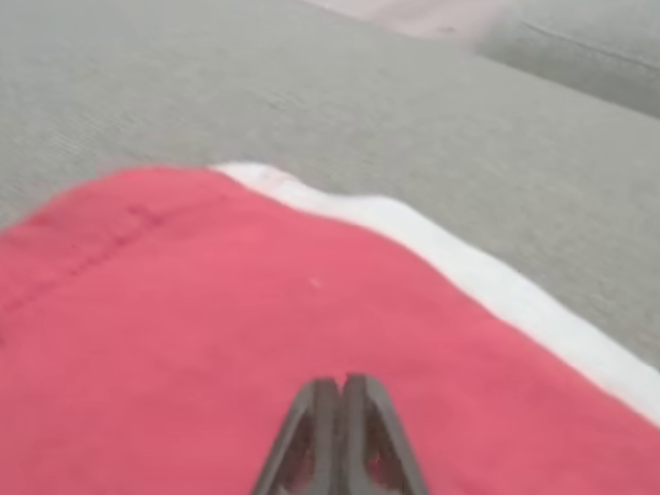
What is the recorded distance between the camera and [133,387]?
0.112 m

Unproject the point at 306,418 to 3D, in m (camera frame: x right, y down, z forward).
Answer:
(-0.003, 0.022, 0.090)

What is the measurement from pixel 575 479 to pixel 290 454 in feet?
0.144

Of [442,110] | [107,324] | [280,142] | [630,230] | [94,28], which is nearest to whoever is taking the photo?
[107,324]

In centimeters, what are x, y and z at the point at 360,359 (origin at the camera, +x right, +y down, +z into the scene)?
(0.5, 1.8, 11.6)

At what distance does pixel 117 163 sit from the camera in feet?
0.817

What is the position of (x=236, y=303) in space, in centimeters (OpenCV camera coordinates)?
(-1.6, 1.0, 12.4)

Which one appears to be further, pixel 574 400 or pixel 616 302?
pixel 616 302

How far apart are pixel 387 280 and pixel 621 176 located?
0.556ft

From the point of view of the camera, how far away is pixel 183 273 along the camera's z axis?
0.428 ft

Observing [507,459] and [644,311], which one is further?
[644,311]

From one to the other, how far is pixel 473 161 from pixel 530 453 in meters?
0.172

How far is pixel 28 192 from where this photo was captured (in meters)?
0.233

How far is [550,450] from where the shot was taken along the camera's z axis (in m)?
0.103

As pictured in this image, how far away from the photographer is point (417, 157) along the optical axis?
263 millimetres

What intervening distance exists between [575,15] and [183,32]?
29.9 cm

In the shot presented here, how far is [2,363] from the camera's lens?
11.8 cm

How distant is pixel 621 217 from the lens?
0.779 ft

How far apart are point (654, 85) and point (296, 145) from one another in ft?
1.031

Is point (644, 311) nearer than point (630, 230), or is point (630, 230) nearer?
point (644, 311)

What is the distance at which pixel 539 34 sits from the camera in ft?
1.726

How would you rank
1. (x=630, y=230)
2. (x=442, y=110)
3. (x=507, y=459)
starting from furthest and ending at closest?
1. (x=442, y=110)
2. (x=630, y=230)
3. (x=507, y=459)

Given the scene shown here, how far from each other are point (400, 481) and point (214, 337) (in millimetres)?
49
